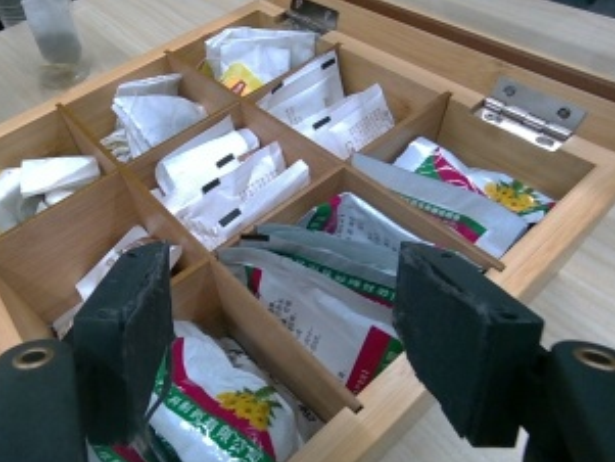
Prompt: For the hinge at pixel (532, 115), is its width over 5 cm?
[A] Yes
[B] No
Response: [B] No

